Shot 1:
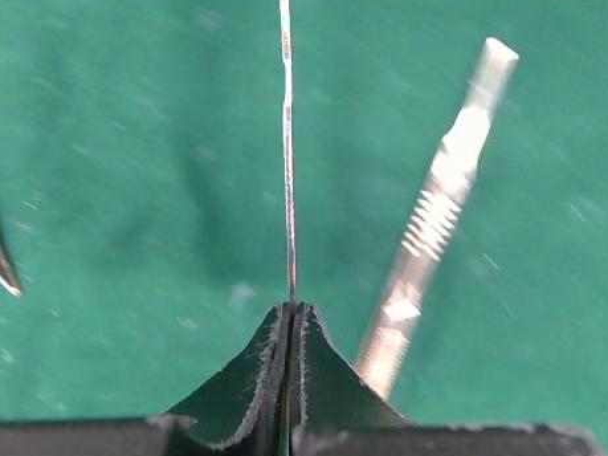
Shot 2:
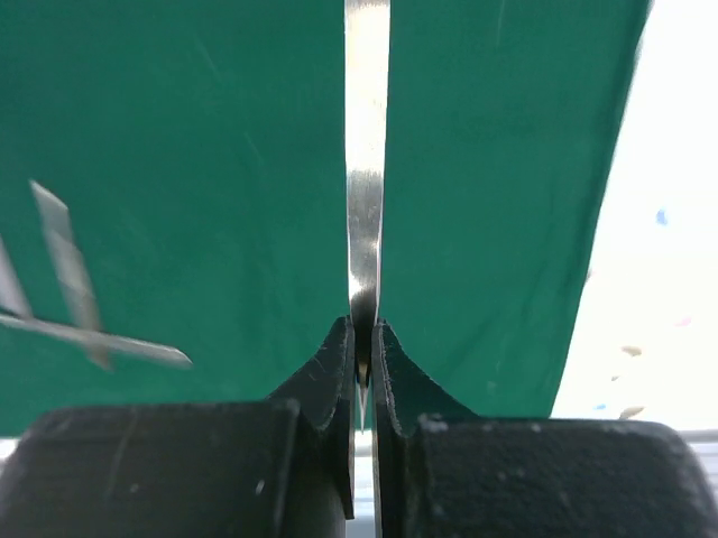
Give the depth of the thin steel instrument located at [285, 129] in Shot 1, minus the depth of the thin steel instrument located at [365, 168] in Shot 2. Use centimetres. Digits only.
3.4

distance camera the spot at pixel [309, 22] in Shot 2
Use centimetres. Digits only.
18.6

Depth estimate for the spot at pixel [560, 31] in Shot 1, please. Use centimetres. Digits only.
13.1

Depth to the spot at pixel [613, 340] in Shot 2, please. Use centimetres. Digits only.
28.7

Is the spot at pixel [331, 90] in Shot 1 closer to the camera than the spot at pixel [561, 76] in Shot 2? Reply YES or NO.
YES

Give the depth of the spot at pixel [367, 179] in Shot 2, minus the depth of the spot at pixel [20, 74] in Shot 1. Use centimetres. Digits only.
-3.2

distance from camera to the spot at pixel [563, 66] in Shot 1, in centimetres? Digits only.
13.5

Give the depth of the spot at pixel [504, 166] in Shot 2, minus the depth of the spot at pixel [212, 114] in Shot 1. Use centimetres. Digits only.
7.2

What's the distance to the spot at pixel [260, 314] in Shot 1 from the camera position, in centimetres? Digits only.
17.9

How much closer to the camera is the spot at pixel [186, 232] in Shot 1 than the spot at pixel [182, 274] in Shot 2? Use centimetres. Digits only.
9.6

